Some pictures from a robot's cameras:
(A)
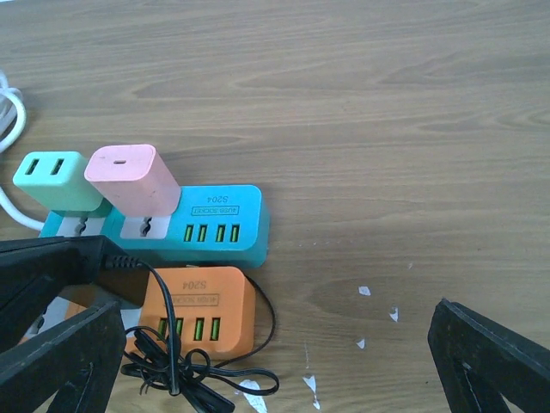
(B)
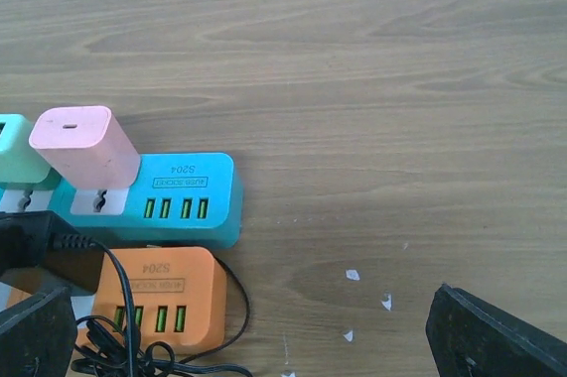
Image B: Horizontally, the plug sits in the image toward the left.
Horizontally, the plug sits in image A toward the left.
